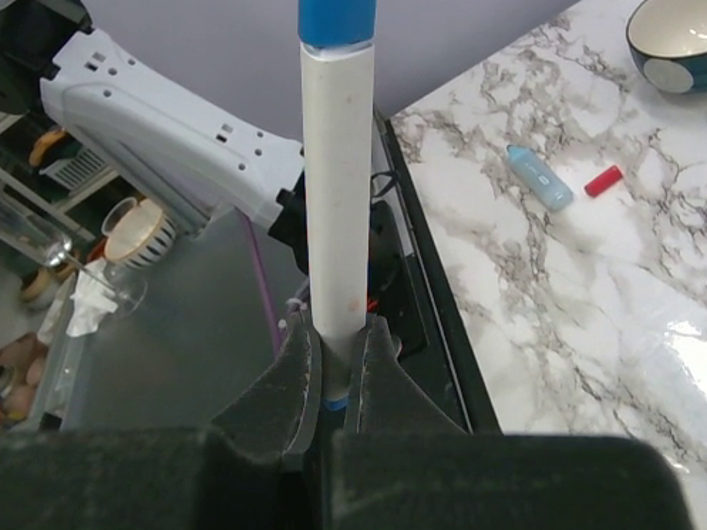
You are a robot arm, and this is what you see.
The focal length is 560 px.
> Which is nearest the camera out of the surface at column 303, row 331 and the surface at column 453, row 255?
surface at column 303, row 331
> How far away does the surface at column 215, row 326 sit from the point where this was shot? Measure in centimetres.
65.7
> Give me the depth of the surface at column 508, row 228. Measure in centimetres.
50.2
